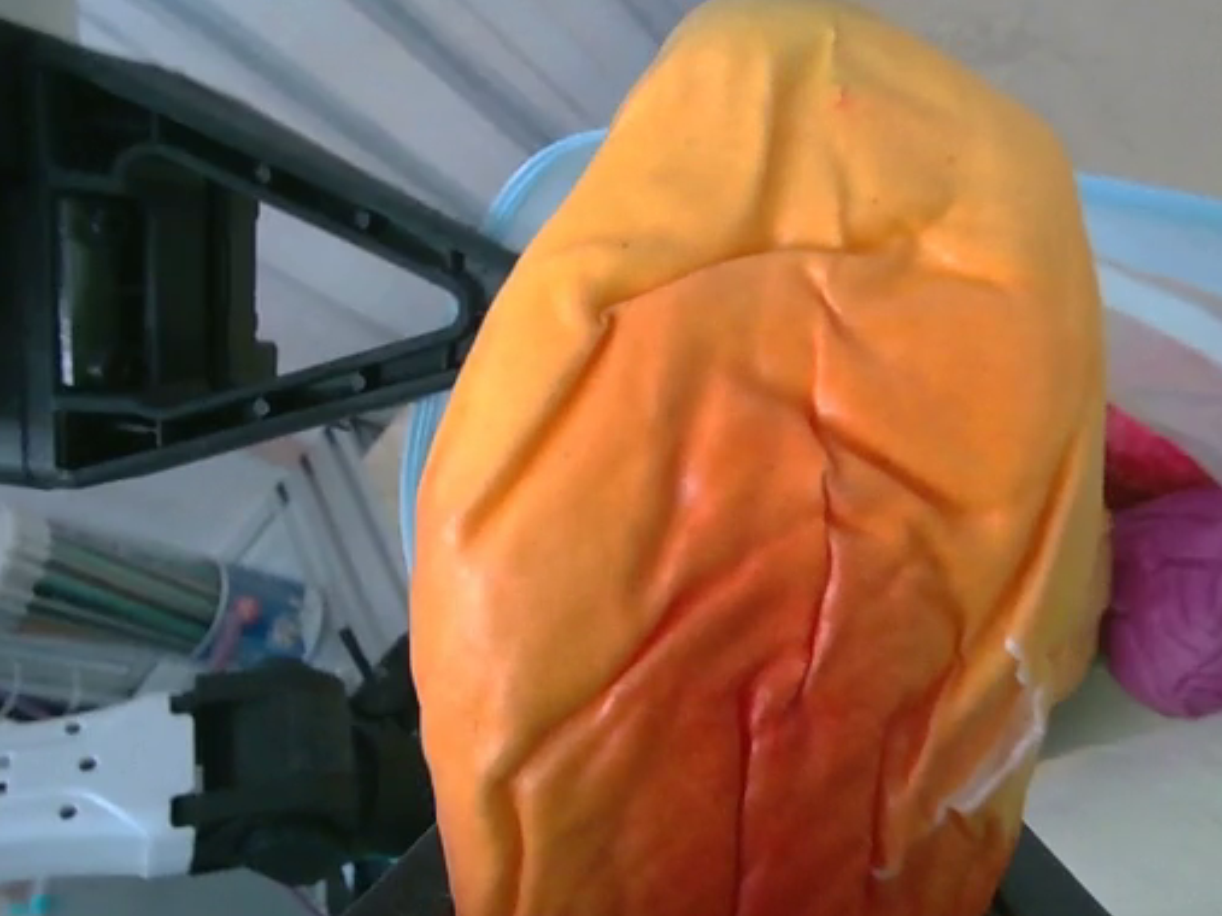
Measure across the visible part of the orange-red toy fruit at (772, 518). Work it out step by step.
True size ≈ 5.4 cm
Edges: (418, 518), (1105, 518)
Size in the image = 1105 - 418 = 687 px
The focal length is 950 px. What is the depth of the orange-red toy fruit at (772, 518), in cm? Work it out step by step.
Depth = focal length × true size / size in the image = 950 × 5.4 / 687 = 7.5 cm
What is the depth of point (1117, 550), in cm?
30.1
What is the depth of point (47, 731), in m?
0.375
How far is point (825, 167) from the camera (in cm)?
7.4
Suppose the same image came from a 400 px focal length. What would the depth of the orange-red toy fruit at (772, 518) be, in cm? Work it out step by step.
Depth = focal length × true size / size in the image = 400 × 5.4 / 687 = 3.1 cm
